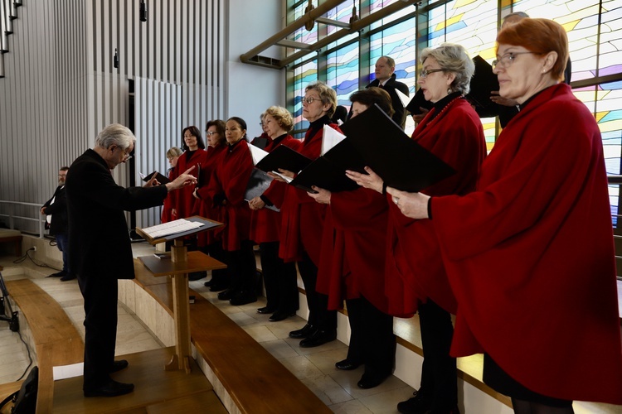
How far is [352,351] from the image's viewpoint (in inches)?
94.5

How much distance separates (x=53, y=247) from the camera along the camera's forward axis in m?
7.06

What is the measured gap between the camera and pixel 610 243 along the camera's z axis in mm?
1046

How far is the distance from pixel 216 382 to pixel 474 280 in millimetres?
1743

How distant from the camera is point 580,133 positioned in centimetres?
102

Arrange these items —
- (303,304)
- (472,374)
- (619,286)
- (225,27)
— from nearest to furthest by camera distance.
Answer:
(472,374) → (619,286) → (303,304) → (225,27)

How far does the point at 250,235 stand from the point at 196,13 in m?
5.62

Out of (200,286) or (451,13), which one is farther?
(451,13)

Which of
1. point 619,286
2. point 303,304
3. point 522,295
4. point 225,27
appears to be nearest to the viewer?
point 522,295

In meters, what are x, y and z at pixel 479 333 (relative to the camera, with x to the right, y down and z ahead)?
(0.43, 0.32, 1.16)

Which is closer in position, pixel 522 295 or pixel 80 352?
pixel 522 295

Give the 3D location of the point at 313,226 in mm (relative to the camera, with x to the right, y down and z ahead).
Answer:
(12, 112, 2643)

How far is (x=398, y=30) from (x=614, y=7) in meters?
2.65

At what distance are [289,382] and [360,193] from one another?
1.00m

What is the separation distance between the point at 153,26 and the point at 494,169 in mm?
7372

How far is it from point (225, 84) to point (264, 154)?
5.60 meters

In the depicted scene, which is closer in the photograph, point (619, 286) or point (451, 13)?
point (619, 286)

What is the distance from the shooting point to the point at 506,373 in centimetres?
113

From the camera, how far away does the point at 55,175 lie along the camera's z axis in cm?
801

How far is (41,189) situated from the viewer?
838 centimetres

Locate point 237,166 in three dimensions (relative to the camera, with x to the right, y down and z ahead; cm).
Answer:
(-59, -32, 371)

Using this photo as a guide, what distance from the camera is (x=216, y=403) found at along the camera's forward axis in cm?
238

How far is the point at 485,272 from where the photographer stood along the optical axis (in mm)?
1152
